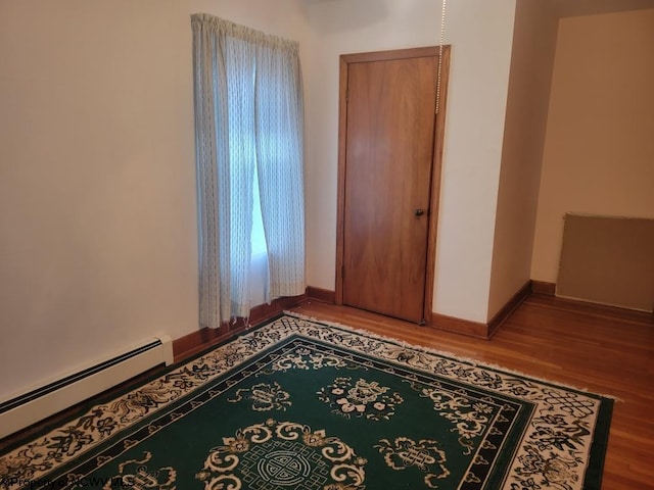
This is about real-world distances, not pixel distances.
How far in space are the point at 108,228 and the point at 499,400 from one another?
7.80 feet

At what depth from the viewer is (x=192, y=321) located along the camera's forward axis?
123 inches

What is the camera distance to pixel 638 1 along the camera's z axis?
3.61 meters

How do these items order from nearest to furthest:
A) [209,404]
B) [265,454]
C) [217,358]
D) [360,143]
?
[265,454], [209,404], [217,358], [360,143]

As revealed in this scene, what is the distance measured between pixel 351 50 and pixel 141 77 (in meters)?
1.76

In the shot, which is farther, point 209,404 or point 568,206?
point 568,206

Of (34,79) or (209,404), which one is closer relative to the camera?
(34,79)

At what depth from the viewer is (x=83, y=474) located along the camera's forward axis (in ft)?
6.33

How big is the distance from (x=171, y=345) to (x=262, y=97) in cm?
182

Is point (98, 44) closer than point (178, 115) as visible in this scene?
Yes

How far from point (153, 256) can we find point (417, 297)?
2035 mm

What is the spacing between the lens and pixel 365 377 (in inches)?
110

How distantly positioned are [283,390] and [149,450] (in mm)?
786

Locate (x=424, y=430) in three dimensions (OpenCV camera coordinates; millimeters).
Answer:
(491, 933, 2289)

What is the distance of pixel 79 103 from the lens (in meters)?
2.28

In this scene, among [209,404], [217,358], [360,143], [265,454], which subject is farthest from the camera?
[360,143]

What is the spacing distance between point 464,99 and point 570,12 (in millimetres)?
1654

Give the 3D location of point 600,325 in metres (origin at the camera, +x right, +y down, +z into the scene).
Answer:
(2.26, 0.66, 3.76)

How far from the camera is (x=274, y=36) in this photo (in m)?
3.36

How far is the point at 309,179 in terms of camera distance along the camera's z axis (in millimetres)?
4051

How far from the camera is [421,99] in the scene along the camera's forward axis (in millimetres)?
3408

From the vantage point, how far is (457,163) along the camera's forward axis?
3.36 metres

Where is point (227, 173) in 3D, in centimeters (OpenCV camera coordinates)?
(-66, -48, 303)
